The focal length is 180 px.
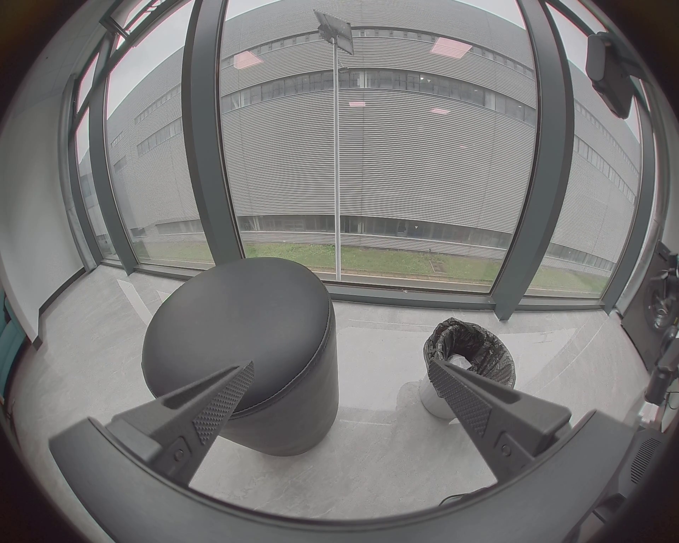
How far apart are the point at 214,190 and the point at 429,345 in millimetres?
1009

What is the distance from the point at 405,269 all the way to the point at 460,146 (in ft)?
1.912

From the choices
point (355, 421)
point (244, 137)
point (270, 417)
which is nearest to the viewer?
point (270, 417)

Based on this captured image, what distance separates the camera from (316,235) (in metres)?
0.820

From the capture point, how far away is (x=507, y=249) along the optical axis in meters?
0.699

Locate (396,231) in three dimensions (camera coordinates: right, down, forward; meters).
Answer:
(0.245, -0.175, 0.757)

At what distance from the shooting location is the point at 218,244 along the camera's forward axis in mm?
762

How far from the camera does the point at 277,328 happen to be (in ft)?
0.740

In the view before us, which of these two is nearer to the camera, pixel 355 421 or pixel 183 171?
pixel 355 421

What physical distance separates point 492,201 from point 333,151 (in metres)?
0.695

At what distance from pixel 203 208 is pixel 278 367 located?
0.812 metres

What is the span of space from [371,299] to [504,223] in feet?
2.397

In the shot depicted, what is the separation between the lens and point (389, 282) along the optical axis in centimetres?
89.7

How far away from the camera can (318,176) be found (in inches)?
26.86

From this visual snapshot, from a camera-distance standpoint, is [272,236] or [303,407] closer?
[303,407]

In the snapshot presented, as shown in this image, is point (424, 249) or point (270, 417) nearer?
point (270, 417)

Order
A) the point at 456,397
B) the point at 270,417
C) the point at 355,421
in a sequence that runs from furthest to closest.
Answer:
the point at 355,421 > the point at 270,417 > the point at 456,397

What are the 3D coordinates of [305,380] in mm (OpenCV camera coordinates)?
(-40, 126, 192)

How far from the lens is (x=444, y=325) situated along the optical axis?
0.459m

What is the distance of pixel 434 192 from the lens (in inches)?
25.42

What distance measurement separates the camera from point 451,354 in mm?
462

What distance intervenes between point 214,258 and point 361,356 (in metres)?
0.821

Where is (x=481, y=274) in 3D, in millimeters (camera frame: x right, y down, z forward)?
(723, 14, 795)
